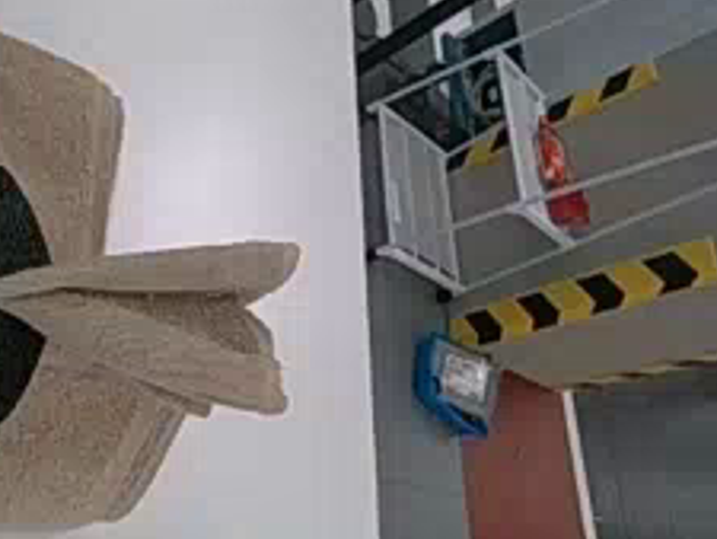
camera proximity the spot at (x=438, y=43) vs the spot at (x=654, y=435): spot at (x=438, y=43)
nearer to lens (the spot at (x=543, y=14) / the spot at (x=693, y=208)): spot at (x=693, y=208)
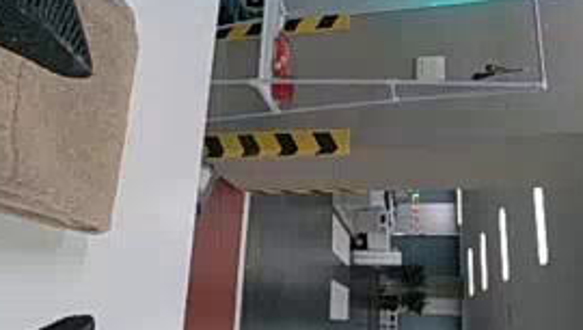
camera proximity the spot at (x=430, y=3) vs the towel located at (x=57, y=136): towel located at (x=57, y=136)
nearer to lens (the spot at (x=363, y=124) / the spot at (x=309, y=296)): spot at (x=363, y=124)
